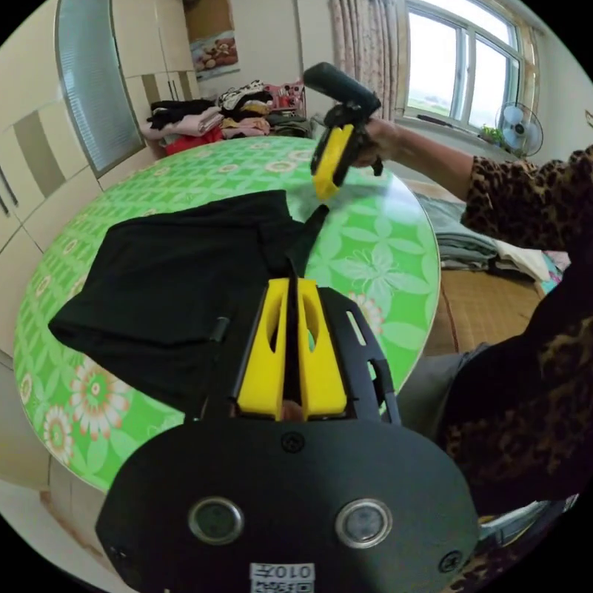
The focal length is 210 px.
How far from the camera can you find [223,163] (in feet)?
2.07

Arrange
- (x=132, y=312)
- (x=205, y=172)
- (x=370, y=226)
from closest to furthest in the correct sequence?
(x=132, y=312)
(x=370, y=226)
(x=205, y=172)

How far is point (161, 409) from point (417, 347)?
1.053ft

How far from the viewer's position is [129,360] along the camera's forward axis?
0.21 m

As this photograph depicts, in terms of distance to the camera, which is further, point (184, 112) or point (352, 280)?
point (184, 112)

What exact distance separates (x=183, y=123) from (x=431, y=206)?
1.61 metres

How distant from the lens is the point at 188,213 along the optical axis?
1.135 ft

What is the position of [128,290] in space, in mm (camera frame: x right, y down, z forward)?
(-259, -6, 258)

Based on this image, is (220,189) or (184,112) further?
(184,112)

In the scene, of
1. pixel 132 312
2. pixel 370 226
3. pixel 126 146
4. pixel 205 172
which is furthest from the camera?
pixel 126 146

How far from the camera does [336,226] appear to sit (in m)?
0.38

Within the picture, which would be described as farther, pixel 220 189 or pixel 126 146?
pixel 126 146

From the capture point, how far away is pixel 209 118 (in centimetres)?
115.2

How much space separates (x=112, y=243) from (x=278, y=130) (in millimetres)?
1990

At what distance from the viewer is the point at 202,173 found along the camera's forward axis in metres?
0.58

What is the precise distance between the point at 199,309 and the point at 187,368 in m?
0.08

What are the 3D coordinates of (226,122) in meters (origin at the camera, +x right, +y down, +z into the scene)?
(-0.652, -1.680, 1.505)

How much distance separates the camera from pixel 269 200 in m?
0.36

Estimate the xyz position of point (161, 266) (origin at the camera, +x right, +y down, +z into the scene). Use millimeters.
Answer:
(-215, -45, 285)

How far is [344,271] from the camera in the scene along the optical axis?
31.1 centimetres

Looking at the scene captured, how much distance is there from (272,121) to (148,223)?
2035 millimetres

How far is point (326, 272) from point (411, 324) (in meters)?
0.14

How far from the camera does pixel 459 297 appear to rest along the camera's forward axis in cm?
72.1
